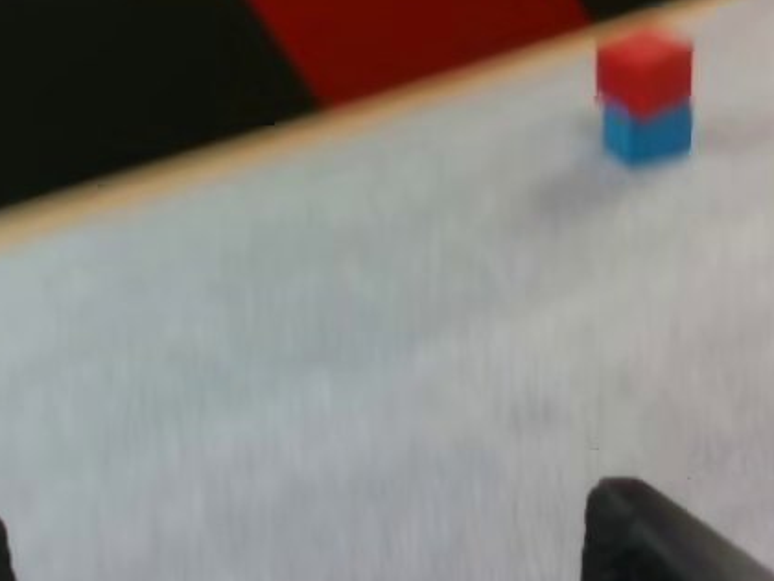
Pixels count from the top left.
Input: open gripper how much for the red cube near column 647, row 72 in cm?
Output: about 5.3 cm
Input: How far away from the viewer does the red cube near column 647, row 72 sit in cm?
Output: about 66.3 cm
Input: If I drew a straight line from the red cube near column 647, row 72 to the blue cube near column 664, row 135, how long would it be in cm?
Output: about 4.6 cm
